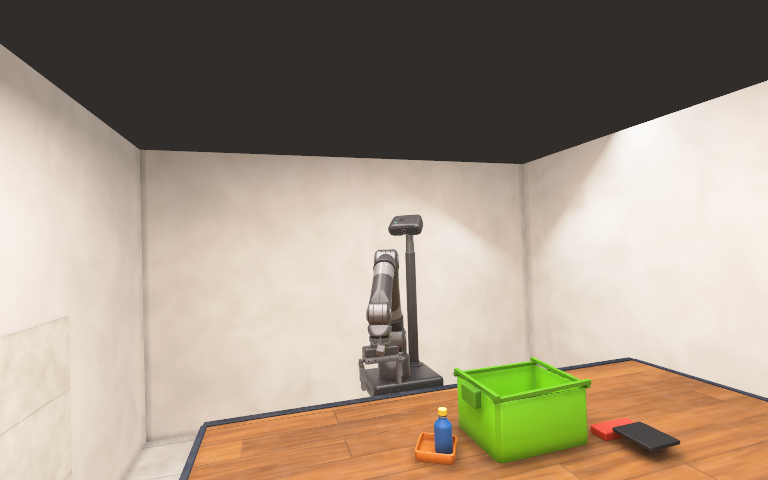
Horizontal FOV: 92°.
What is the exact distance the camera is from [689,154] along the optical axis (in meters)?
2.351

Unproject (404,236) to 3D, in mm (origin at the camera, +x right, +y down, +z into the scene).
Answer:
(193, -33, 3500)

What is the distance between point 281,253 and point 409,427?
215.0 centimetres

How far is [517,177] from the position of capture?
12.719ft

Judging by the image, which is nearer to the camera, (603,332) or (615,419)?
(615,419)

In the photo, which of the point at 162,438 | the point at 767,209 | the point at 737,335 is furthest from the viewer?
the point at 162,438

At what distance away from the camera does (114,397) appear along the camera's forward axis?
7.595ft

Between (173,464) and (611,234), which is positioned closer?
(173,464)

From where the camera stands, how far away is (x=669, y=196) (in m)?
2.476

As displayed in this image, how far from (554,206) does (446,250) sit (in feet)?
3.541

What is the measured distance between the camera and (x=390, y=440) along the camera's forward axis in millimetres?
1252

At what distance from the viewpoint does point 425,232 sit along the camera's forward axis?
140.24 inches

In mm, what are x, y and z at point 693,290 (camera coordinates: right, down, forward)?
(1953, 319, 2350)

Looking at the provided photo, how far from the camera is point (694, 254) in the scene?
2.339m

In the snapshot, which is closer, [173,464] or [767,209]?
[767,209]

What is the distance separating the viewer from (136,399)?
2.679 meters

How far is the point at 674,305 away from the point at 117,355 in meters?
3.636

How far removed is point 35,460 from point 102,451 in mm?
697

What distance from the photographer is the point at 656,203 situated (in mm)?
2560

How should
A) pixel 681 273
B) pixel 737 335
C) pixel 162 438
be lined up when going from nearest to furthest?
1. pixel 737 335
2. pixel 681 273
3. pixel 162 438

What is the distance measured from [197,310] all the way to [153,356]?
17.97 inches

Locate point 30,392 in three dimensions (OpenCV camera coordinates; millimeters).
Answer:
(-1439, 621, 1516)

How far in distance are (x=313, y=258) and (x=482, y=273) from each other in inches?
66.16
